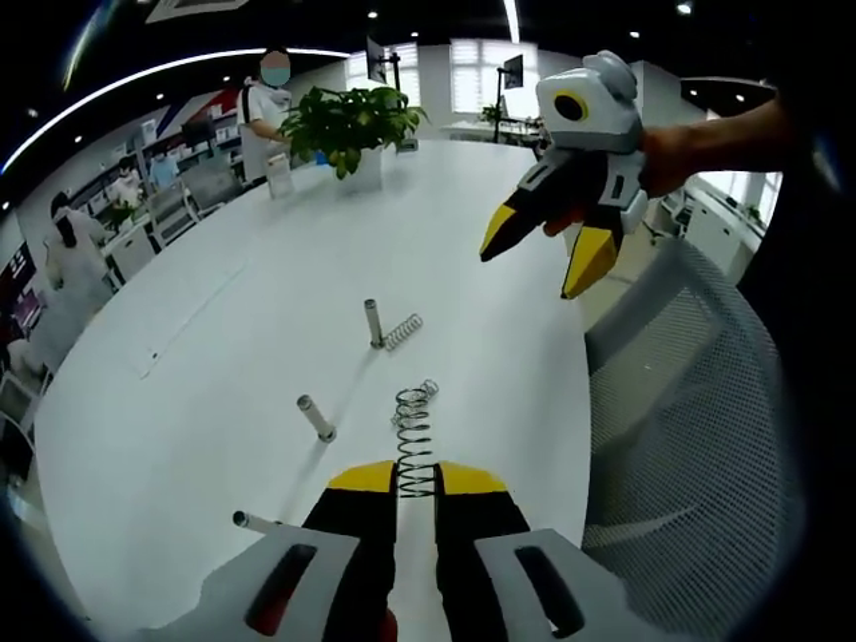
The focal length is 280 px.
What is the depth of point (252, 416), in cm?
23.9
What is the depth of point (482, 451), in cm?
21.3
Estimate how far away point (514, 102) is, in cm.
192.1
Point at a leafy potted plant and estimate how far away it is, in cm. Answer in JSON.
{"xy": [349, 126], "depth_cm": 52.8}
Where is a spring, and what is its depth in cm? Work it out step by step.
Position in the image: (411, 324)
Opposite edges: (385, 346), (420, 317)
Apparent size = √((420 - 385)² + (346 - 317)²) = 45 px
Real size ≈ 5.1 cm
Depth = focal length · real size / apparent size = 280 · 5.1 / 45 = 31.7 cm
